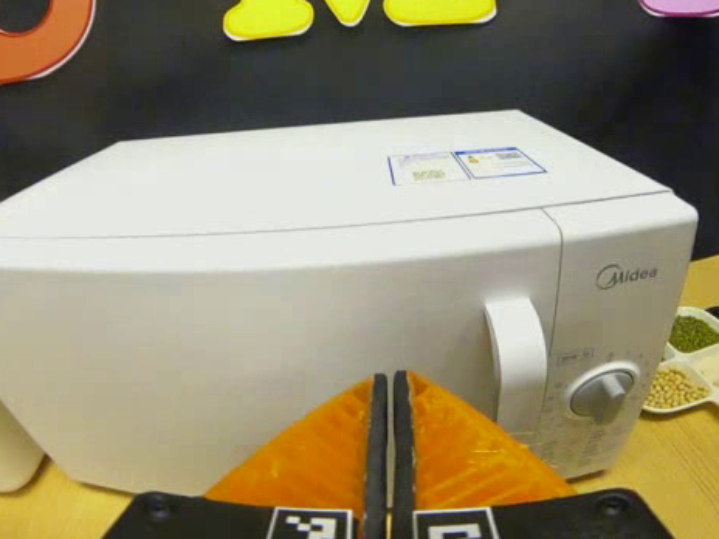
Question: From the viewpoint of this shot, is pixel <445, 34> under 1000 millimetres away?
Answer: yep

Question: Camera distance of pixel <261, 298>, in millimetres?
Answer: 187 millimetres

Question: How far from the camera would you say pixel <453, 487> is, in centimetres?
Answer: 9.5 centimetres

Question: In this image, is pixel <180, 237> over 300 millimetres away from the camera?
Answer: nope

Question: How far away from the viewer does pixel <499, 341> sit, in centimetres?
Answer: 17.9 centimetres

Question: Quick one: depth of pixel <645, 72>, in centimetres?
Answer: 54.1 centimetres

